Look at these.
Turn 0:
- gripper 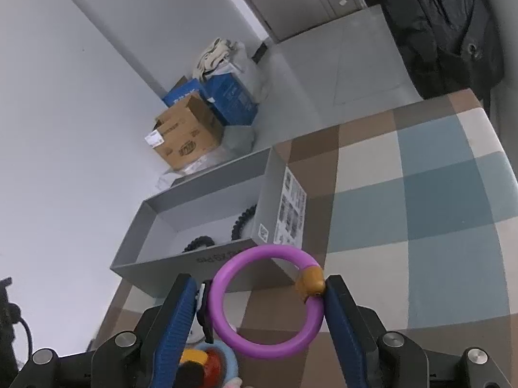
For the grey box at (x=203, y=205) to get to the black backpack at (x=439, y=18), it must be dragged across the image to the right.
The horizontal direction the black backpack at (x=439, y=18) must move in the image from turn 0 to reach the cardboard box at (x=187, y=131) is left.
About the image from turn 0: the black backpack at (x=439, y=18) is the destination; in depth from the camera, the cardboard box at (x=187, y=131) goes closer
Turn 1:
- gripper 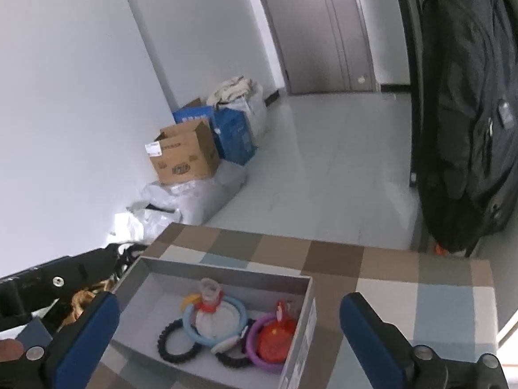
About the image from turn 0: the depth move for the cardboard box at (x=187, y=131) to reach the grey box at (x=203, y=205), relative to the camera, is closer
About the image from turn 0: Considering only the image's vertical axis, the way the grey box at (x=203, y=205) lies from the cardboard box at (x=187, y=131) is down.
